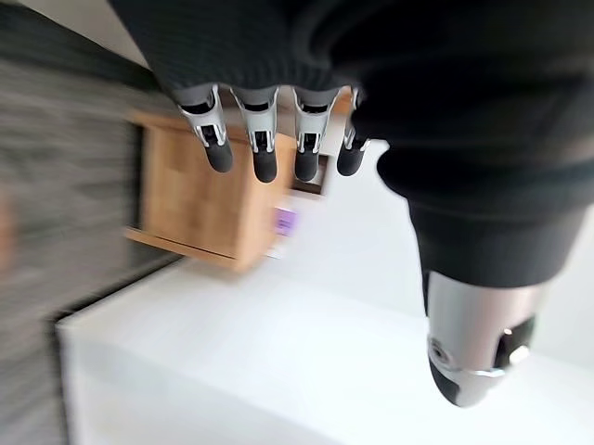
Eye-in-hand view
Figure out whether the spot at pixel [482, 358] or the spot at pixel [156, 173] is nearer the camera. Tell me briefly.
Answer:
The spot at pixel [482, 358] is the nearer one.
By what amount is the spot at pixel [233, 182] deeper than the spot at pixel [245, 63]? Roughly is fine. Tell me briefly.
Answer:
By about 64 centimeters.
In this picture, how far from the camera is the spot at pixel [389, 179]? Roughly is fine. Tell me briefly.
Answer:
The depth is 8 centimeters.
